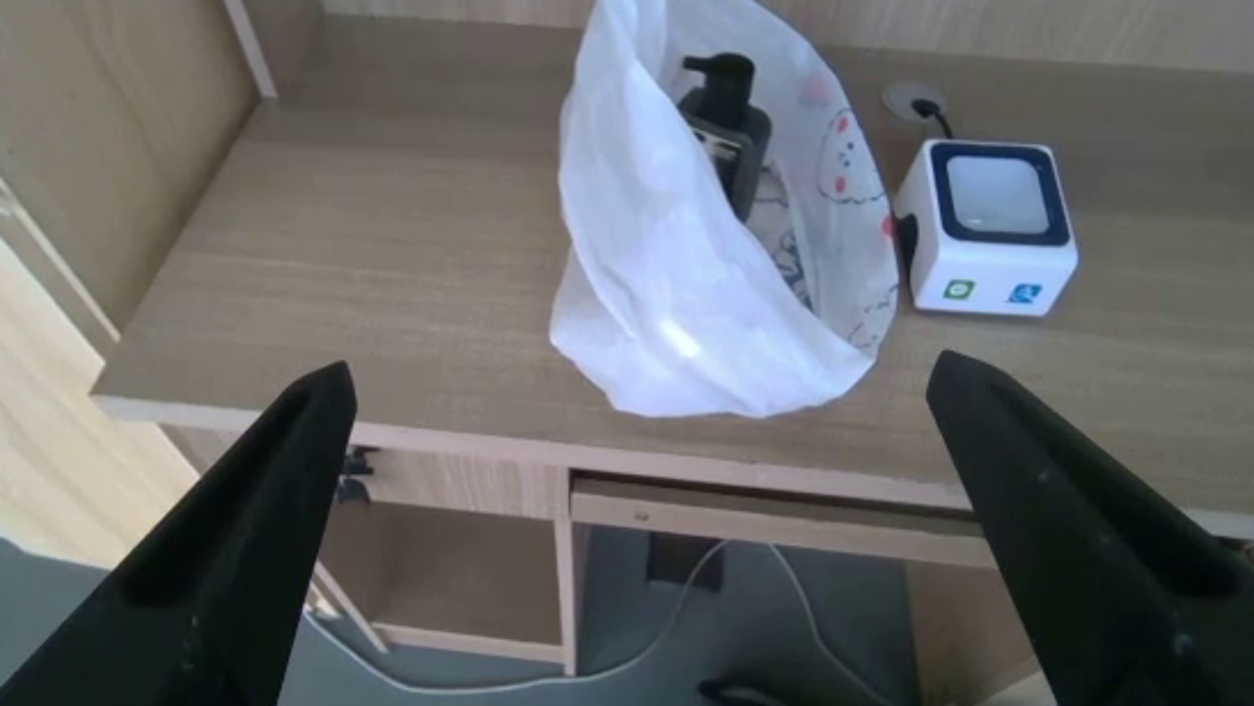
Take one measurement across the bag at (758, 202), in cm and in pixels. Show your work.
Real span ~ 21.2 cm
Opposite edges: (562, 202), (886, 202)
Span in the image = 886 - 562 = 324 px
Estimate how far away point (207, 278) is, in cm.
52.5
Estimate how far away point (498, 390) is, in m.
0.471
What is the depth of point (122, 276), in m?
0.543
